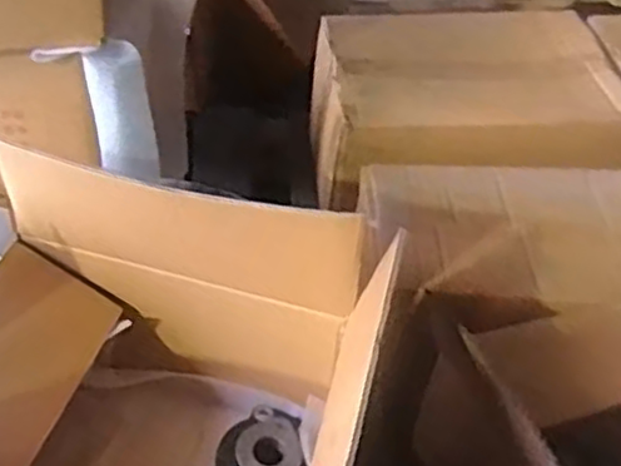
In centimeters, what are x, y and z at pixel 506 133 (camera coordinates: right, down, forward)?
(23.3, -12.5, 103.2)

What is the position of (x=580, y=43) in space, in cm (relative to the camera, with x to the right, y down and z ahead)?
(36.3, -26.6, 117.2)

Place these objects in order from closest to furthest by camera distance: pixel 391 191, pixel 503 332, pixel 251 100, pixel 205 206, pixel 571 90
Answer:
pixel 205 206, pixel 503 332, pixel 391 191, pixel 571 90, pixel 251 100

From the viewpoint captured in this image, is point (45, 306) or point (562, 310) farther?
point (562, 310)

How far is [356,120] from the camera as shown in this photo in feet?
3.337

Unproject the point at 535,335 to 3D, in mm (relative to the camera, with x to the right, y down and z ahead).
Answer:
(214, 99, 846)

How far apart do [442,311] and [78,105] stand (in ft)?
1.435

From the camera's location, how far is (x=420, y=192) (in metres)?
0.985

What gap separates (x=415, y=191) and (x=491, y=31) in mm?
355

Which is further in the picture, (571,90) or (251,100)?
(251,100)

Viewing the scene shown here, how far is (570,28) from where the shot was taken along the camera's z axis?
47.28 inches

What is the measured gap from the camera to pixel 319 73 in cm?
120.4

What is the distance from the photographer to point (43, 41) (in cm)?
78.7

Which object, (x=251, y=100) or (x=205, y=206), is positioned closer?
(x=205, y=206)

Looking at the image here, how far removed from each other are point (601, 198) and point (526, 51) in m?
0.264

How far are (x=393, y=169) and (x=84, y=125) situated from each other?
0.391 m

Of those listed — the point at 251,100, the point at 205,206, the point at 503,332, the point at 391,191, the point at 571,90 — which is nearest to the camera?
the point at 205,206

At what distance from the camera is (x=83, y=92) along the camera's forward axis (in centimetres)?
81.4

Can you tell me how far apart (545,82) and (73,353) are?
2.311 ft

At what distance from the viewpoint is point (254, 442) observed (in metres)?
0.834

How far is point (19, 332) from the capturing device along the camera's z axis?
75.8cm

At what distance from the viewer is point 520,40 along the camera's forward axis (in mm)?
1182

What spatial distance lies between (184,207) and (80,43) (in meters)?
0.201
